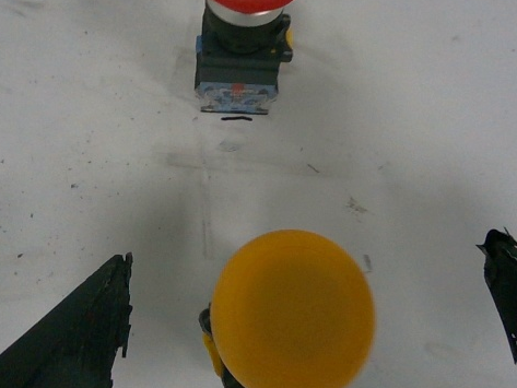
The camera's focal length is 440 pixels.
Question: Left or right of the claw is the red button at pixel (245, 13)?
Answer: left

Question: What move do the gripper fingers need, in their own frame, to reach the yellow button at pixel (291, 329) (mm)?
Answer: right 0, down 12, back 11

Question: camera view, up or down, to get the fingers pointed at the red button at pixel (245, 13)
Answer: up

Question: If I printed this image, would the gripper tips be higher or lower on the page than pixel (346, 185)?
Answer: lower

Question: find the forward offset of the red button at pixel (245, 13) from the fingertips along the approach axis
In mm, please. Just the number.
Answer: 75

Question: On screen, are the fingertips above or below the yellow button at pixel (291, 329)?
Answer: above

